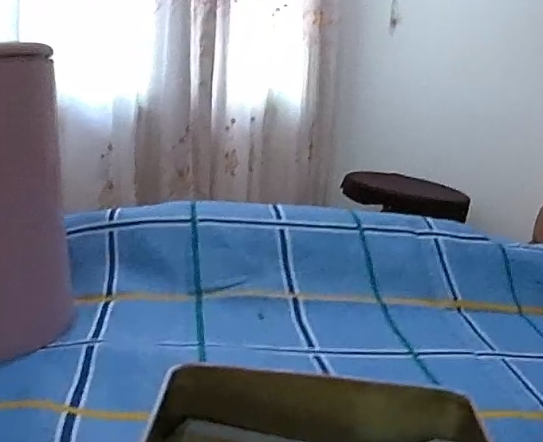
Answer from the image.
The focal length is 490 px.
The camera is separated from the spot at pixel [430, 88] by 2.5 m.
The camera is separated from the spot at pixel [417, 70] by 2.5 m.
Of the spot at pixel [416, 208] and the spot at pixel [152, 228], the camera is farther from the spot at pixel [416, 208].
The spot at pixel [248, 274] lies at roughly 0.4 m from the camera.
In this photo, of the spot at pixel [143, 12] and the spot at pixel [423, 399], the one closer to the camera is the spot at pixel [423, 399].
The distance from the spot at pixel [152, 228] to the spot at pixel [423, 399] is 0.3 m.
